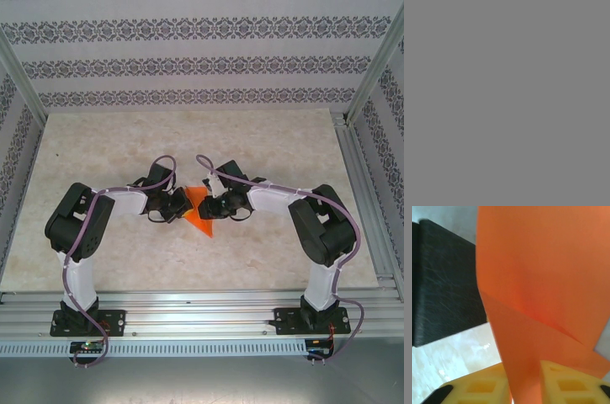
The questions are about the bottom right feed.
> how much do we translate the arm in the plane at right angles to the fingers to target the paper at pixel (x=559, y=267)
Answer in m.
right: 0.019 m, up: 0.052 m
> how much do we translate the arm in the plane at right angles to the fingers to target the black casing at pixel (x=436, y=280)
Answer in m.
left: 0.040 m, up: 0.052 m
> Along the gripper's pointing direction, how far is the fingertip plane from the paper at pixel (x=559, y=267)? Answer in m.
roughly 0.025 m
